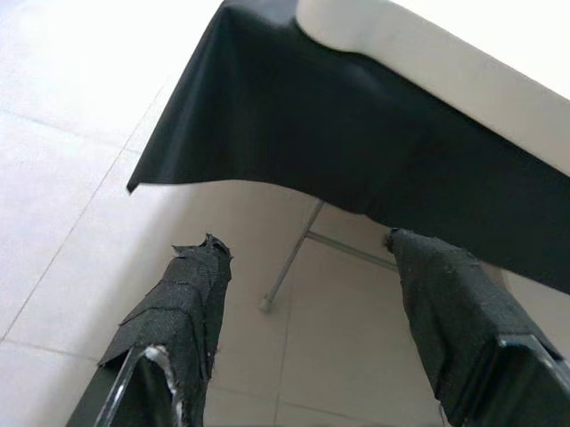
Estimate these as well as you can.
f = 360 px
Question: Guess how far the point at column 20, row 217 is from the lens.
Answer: 0.814 m

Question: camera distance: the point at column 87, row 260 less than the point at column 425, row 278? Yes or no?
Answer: no

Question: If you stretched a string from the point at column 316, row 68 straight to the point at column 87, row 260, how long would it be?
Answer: 0.778 m

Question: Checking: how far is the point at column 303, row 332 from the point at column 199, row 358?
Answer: 0.835 m

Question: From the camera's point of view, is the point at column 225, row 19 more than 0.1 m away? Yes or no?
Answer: yes

